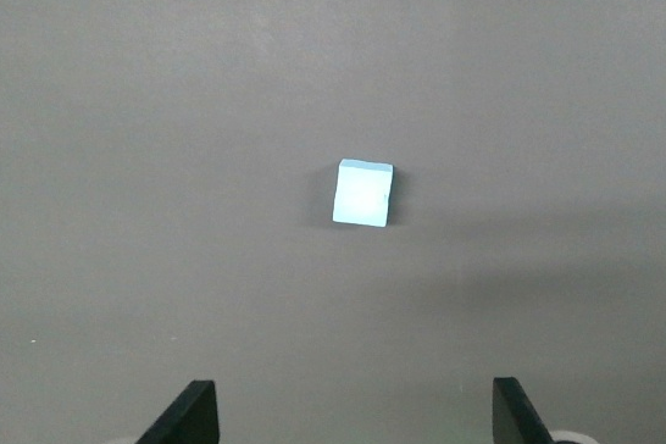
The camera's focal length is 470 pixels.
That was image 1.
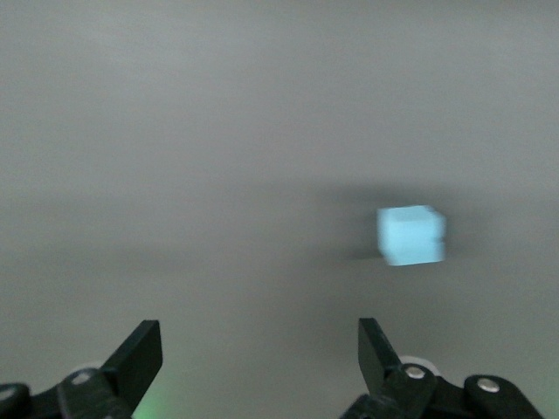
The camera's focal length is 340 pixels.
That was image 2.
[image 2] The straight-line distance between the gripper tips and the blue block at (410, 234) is 33.0 cm.
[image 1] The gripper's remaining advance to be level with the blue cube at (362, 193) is 35.9 cm.
